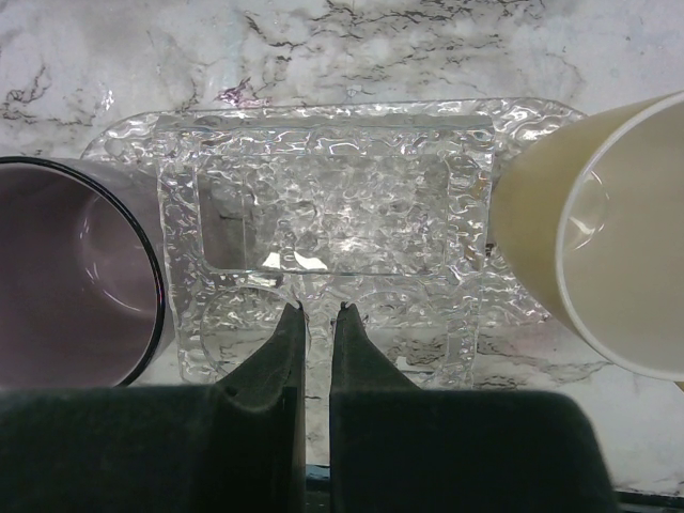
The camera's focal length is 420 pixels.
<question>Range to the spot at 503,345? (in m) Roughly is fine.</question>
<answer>approx. 0.23 m</answer>
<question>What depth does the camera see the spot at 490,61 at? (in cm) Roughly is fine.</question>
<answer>approx. 20 cm</answer>
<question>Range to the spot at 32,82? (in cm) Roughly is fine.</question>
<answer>approx. 21 cm</answer>
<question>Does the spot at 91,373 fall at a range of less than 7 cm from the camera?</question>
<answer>no</answer>
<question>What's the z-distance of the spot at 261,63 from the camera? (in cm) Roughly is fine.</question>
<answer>approx. 21 cm</answer>
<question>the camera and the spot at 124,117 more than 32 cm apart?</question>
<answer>no</answer>
